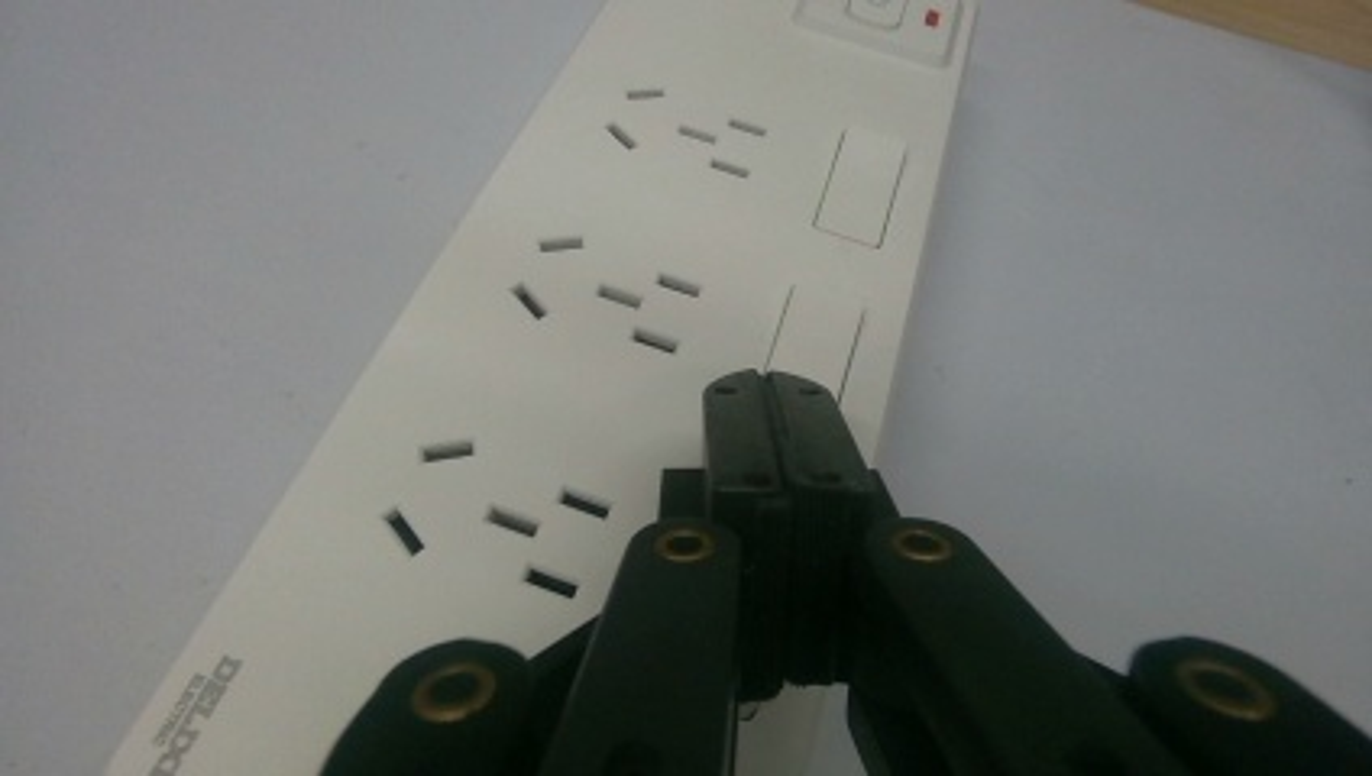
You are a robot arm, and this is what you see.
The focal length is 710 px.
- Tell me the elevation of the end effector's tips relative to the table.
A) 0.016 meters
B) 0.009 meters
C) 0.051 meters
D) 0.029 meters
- D) 0.029 meters
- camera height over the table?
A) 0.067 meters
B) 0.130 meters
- B) 0.130 meters
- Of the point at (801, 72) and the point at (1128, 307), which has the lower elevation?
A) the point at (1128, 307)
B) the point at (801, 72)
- A) the point at (1128, 307)
